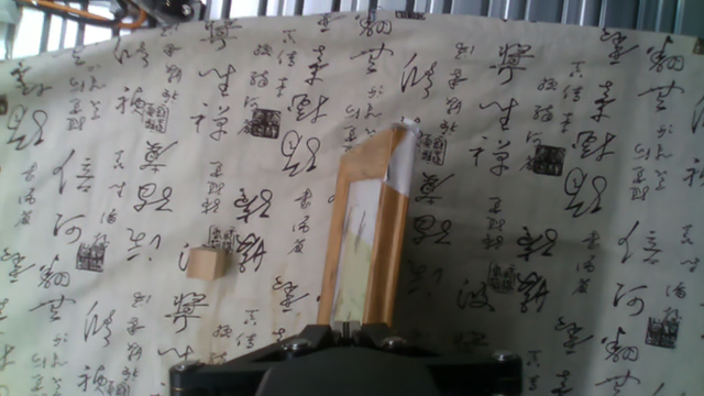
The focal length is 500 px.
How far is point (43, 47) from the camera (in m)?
0.56
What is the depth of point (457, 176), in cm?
53.3
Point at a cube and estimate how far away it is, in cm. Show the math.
Position in the image: (206, 257)
Edges: (189, 261), (225, 266)
Size in the image = sqrt((225 - 189)**2 + (266 - 261)**2) = 36 px
Physical size ~ 3.7 cm
Distance = focal length * physical size / size in the image = 500 * 3.7 / 36 = 51.4 cm
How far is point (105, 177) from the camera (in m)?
0.55
